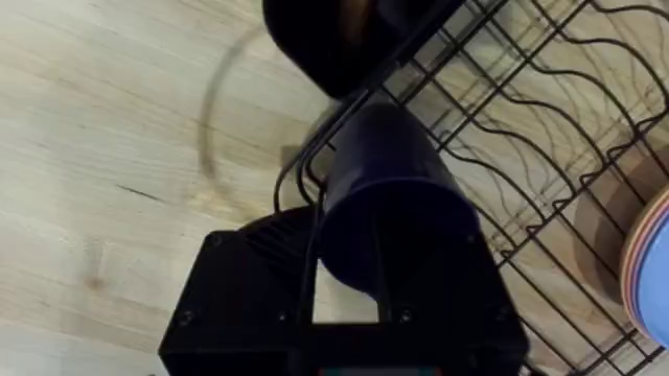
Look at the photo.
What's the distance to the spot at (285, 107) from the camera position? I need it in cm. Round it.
28 centimeters.
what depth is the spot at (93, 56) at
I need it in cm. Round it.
26 centimeters.
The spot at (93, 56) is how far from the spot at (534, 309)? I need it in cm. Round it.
41 centimeters.
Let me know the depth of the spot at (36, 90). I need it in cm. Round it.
26 centimeters.
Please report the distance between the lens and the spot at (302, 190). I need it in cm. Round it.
29 centimeters.
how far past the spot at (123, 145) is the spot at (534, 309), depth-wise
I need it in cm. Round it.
8 centimeters.
